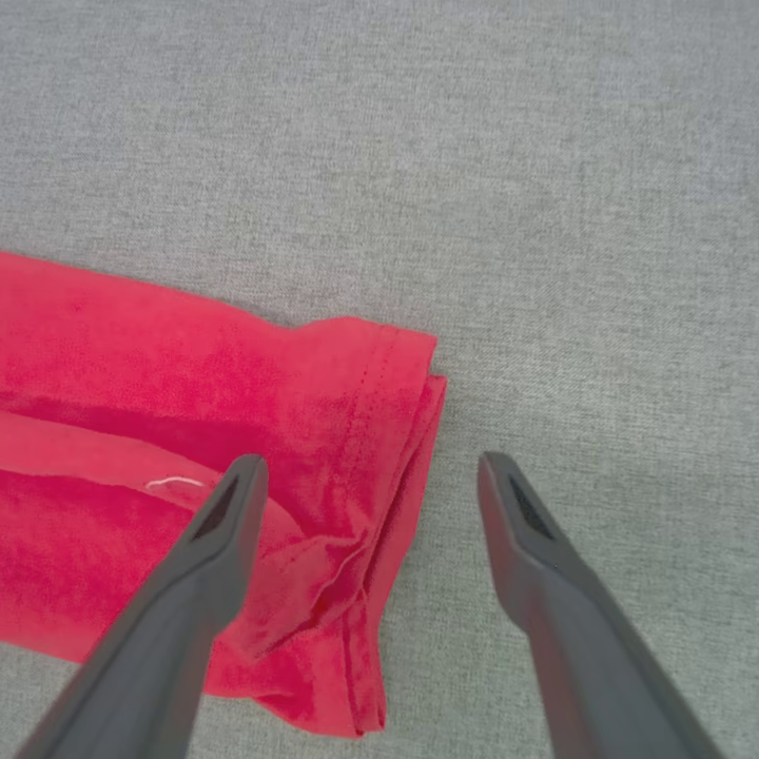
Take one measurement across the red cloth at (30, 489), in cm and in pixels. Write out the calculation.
Real size ≈ 12.4 cm
Opposite edges: (2, 640), (72, 269)
Size in the image = √((72 - 2)² + (640 - 269)²) = 378 px
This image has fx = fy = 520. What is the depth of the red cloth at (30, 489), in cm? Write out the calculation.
Depth = focal length × real size / size in the image = 520 × 12.4 / 378 = 17.1 cm
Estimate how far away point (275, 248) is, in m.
0.18
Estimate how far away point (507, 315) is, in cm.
17.2
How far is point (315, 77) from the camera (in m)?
0.20
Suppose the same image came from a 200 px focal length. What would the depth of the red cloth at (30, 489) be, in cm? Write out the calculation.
Depth = focal length × real size / size in the image = 200 × 12.4 / 378 = 6.6 cm
